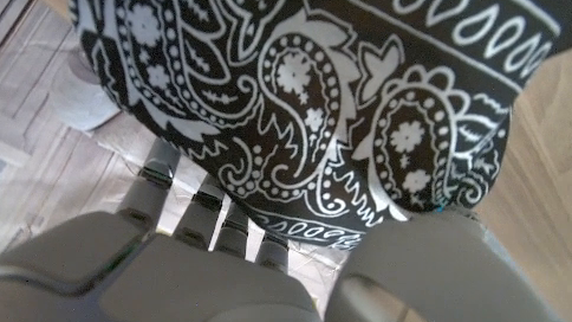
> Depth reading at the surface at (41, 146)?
0.304 m
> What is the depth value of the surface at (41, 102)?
0.307 m
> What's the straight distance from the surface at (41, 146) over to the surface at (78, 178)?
0.052 m
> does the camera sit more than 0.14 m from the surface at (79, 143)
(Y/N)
Y
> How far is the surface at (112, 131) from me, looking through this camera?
0.348 m
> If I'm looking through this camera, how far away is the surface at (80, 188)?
0.320 m
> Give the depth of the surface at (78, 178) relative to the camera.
0.322 m
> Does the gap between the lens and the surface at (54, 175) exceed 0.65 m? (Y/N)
N
